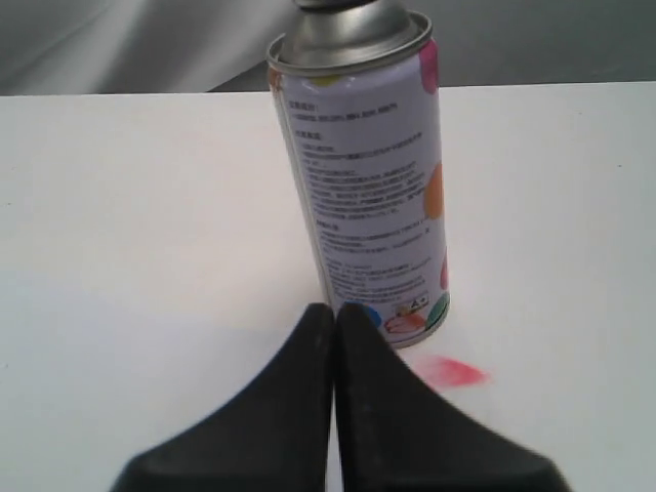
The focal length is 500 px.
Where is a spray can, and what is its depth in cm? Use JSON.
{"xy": [354, 67], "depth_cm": 15.9}
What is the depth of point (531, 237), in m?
0.290
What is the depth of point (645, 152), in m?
0.343
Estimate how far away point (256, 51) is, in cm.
84.8
